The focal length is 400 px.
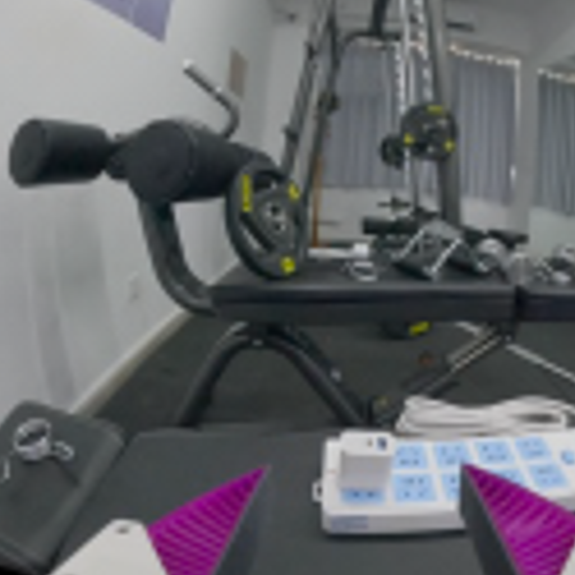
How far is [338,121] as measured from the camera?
4.205 metres

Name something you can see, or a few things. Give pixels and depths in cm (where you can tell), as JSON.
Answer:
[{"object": "dark table", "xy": [209, 462], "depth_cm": 38.7}, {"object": "black padded machine", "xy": [140, 177], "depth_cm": 61.3}, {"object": "white cable", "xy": [457, 416]}, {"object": "cable rack", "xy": [397, 108]}, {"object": "white power strip", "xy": [430, 485], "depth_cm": 30.1}]

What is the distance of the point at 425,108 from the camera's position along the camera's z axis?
1.877 m

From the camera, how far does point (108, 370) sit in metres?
1.454

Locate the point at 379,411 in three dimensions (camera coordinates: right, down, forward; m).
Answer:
(0.238, 0.330, 1.017)

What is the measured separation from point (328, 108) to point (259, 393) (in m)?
2.670

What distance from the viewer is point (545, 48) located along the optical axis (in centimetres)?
296.3

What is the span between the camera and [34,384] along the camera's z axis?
1005 mm

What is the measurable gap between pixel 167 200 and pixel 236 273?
1.140ft

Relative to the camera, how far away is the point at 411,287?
777 millimetres

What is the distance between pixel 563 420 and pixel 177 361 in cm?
162.5

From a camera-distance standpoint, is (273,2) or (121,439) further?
(273,2)

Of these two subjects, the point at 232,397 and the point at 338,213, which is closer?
the point at 232,397

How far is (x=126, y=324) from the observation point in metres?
1.616

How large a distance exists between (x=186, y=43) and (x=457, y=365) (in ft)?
6.483

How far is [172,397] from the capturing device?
4.764 ft

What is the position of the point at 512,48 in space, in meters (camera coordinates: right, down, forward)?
(2.294, -2.753, 3.346)

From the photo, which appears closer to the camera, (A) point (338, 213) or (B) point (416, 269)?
(B) point (416, 269)
